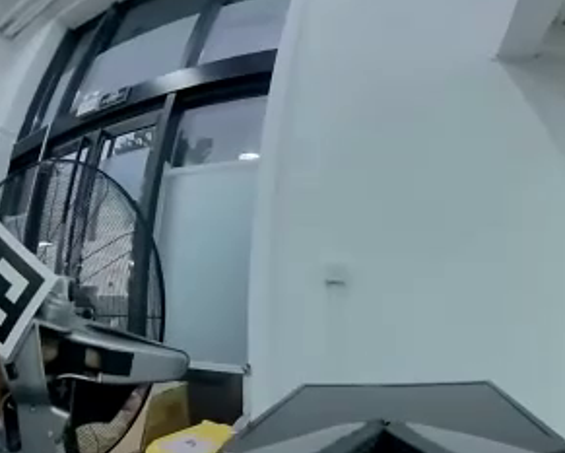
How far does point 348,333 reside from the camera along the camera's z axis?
1.137 metres

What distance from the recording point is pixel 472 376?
899 mm

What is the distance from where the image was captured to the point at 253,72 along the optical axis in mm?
2064

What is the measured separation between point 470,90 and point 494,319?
1.134 m

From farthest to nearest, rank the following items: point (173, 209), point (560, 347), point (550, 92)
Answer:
point (173, 209) → point (550, 92) → point (560, 347)

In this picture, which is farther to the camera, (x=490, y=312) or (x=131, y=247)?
(x=131, y=247)

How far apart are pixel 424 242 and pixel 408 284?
7.69 inches

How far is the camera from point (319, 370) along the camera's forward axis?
113.9cm

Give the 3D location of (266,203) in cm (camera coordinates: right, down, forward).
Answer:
(-7.2, -10.8, 142.3)

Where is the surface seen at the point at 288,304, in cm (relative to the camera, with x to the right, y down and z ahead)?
(1.6, 33.1, 126.5)

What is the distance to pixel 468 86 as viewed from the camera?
1.242 meters

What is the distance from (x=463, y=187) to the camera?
1121 millimetres

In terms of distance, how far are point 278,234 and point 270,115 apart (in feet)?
2.088

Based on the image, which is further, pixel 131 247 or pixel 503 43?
pixel 131 247

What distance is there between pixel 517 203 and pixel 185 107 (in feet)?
7.816

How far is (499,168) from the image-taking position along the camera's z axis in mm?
1083

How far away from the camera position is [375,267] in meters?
1.169

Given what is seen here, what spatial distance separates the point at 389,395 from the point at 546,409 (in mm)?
832

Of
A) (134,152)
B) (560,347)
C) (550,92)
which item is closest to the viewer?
(560,347)

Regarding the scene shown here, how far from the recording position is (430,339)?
1.007 m

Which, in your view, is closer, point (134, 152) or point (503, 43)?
point (503, 43)

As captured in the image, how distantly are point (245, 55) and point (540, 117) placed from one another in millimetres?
1972

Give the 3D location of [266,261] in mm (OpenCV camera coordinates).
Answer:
(-71, 152, 1342)
